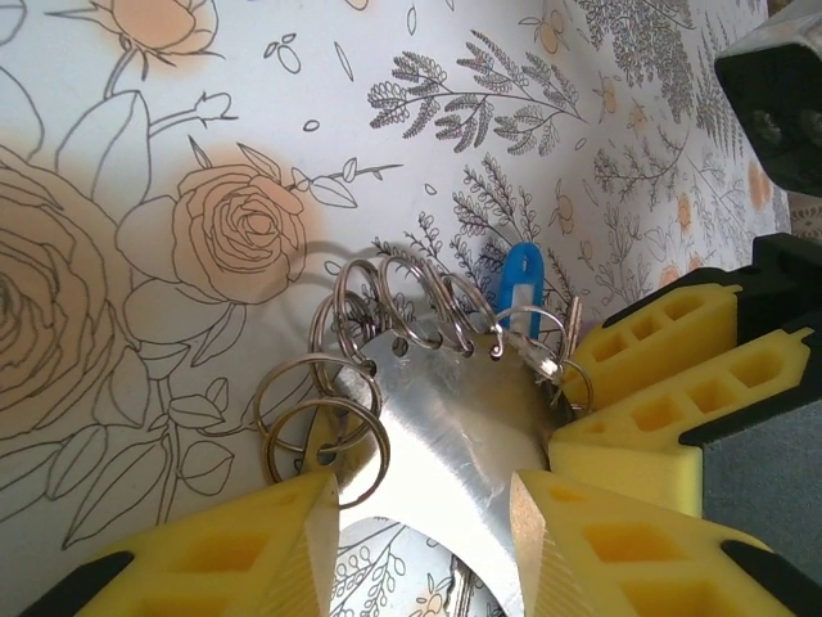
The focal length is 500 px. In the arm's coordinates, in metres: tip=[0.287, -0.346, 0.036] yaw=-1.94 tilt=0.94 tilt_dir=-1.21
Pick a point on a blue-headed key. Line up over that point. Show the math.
Blue-headed key: at (518, 277)
Where the gripper would land: (369, 479)
Gap right in the image ≈ 0.048 m
Gap up in the image ≈ 0.048 m
Image right, in the arm's axes = (cos(yaw), sin(yaw)) = (cos(-1.94), sin(-1.94)) = (-0.361, -0.933)
Image up, in the arm's axes = (-sin(yaw), cos(yaw)) = (0.933, -0.361)
Move = gap right · image right + gap up · image up = 0.048 · (-0.361, -0.933) + 0.048 · (0.933, -0.361) = (0.027, -0.062) m
New position = tip + move = (0.287, -0.346) + (0.027, -0.062) = (0.314, -0.408) m
Distance to move = √(0.027² + (-0.062)²) = 0.068 m
Lined up before the move (within 0.02 m)? 0.068 ≥ 0.02, so no
